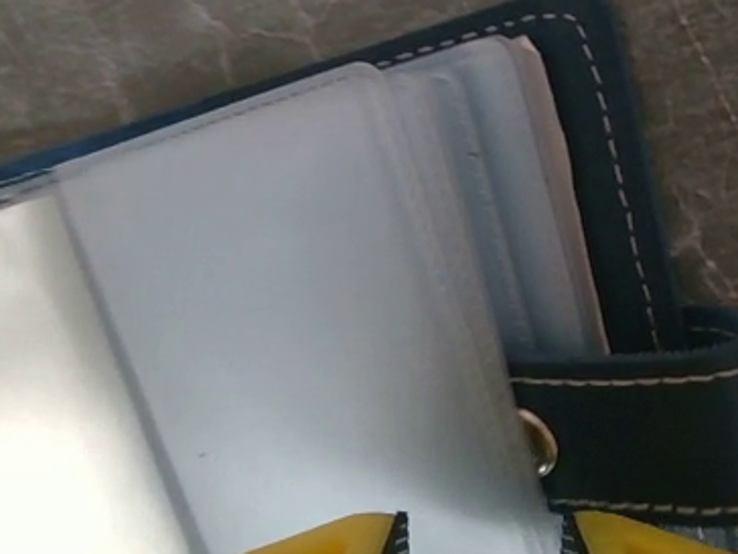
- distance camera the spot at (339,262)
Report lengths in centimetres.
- Somewhere near 10.4cm.
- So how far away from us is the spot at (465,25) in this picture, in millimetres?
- 96mm.
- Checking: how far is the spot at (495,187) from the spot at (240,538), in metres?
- Around 0.072m, point to point.
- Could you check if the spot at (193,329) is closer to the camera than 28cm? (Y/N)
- Y
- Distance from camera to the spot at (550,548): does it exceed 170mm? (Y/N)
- N
